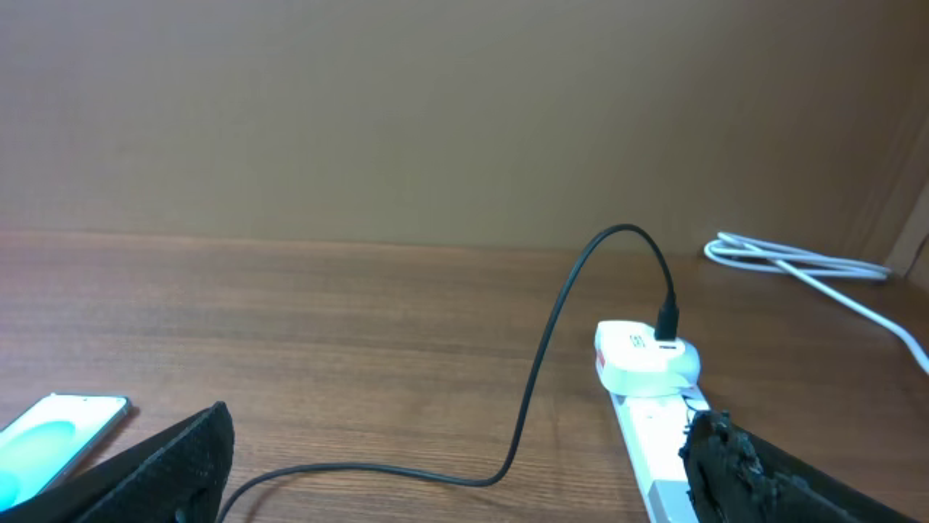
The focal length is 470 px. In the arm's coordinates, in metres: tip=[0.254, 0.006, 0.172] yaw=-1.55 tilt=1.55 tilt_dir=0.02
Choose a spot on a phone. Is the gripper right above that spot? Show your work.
Phone: at (50, 438)
Going straight down, the gripper lands: below the picture
Error right in the picture: about -0.274 m
Error up in the picture: about 0.161 m
Picture right, in the arm's axes = (cos(yaw), sin(yaw)) = (cos(-1.55), sin(-1.55)) = (0.021, -1.000)
Picture up, in the arm's axes = (-sin(yaw), cos(yaw)) = (1.000, 0.021)
Move = error right * picture right + error up * picture up = -0.274 * (0.021, -1.000) + 0.161 * (1.000, 0.021) = (0.155, 0.277) m
Target = tip + move = (0.254, 0.006) + (0.155, 0.277) = (0.409, 0.283) m
Distance to move = sqrt(0.155^2 + 0.277^2) = 0.317 m
Lined up (within 0.02 m)? 0.317 >= 0.02, so no
